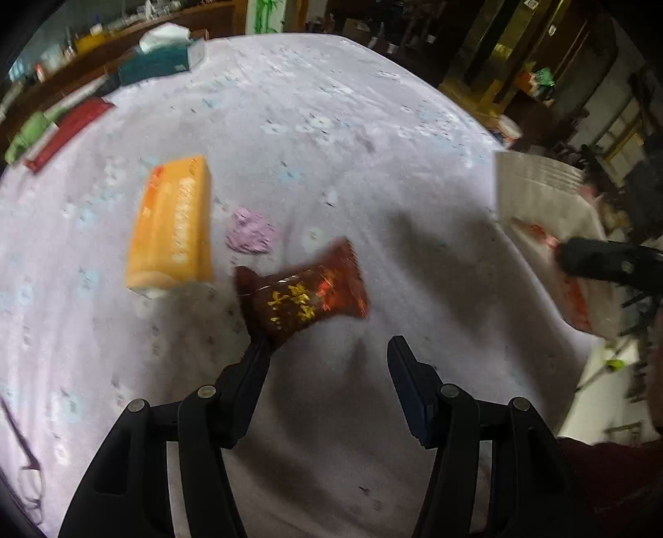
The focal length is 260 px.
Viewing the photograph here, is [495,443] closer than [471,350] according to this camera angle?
Yes

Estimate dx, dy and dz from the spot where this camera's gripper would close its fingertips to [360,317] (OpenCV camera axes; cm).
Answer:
(1.9, -0.9, 2.6)

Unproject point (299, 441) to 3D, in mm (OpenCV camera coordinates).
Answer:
(-17, 92, 119)

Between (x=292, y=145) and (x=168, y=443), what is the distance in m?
0.253

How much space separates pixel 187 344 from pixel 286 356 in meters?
0.061

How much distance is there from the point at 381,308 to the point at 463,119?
0.374m

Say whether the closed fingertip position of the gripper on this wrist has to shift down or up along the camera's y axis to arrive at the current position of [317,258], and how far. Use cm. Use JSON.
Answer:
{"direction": "up", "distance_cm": 4.6}

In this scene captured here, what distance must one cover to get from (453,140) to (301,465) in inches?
15.07

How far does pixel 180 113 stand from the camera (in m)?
0.217

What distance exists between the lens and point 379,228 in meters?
0.190

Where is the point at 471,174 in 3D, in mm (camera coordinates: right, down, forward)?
(169, -121, 254)

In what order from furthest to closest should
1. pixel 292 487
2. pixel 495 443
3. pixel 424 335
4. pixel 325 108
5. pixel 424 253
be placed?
pixel 325 108 → pixel 424 253 → pixel 424 335 → pixel 292 487 → pixel 495 443

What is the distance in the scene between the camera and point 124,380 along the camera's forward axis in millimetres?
110

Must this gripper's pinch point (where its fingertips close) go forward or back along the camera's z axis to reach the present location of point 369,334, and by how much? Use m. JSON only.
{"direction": "forward", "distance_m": 0.023}

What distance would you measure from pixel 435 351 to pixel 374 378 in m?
0.047

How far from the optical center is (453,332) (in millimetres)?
164

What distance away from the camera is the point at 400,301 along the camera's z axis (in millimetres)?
167

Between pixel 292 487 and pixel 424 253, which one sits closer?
pixel 292 487

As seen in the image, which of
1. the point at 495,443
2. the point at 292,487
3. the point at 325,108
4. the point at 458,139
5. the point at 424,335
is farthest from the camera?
the point at 458,139

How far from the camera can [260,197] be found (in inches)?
7.18

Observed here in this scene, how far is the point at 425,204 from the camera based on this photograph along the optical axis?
213 mm

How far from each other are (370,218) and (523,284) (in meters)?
0.167

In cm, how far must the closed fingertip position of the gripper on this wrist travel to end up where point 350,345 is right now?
2.3

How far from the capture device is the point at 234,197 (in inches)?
7.03

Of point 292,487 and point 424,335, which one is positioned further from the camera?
point 424,335

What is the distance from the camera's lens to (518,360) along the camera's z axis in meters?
0.162

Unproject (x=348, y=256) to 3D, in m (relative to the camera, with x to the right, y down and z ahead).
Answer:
(0.012, -0.013, 0.172)
